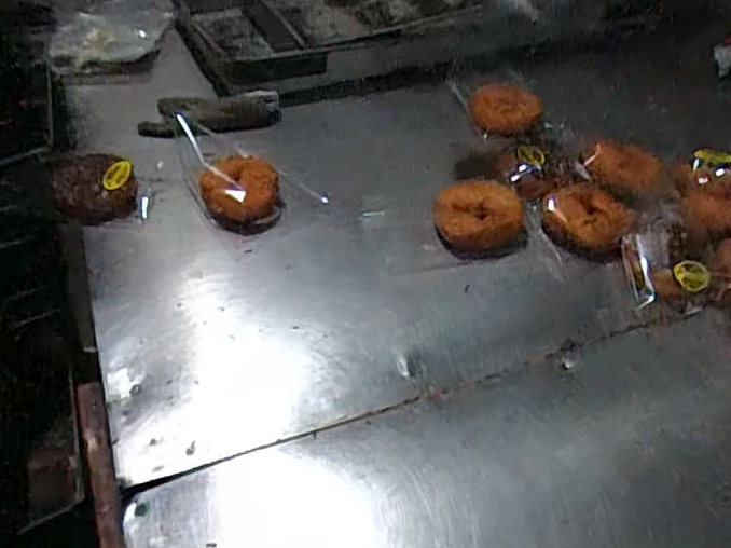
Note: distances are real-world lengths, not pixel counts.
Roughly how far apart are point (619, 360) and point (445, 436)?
0.20 meters

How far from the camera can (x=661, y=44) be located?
950mm

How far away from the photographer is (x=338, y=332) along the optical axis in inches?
25.10

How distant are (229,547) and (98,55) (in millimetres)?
868

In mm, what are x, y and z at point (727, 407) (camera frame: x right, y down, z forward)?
(321, 118, 576)

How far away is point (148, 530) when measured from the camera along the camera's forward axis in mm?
490

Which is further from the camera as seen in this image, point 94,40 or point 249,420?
point 94,40

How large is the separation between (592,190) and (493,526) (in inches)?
16.13

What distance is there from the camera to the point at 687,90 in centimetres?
100.9

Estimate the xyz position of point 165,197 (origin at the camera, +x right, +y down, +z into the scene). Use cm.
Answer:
(-24.3, -9.2, 78.9)

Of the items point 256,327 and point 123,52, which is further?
point 123,52

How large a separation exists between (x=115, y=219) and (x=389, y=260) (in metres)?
0.33

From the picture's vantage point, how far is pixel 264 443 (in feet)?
1.79

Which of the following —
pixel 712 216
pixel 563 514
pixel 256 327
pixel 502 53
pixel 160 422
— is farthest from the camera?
pixel 502 53

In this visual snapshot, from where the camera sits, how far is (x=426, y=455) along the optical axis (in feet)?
1.76

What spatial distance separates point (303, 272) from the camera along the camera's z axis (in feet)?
2.30

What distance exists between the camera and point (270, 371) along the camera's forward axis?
598 mm

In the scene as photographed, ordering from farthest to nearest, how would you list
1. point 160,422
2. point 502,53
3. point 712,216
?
point 502,53 > point 712,216 > point 160,422

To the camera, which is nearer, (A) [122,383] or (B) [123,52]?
(A) [122,383]

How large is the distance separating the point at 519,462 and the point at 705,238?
328 millimetres

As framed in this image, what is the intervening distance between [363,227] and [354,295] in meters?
0.11

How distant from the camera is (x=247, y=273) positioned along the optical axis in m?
0.70

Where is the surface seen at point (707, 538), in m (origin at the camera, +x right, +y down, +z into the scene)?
(0.261, 0.202, 0.494)
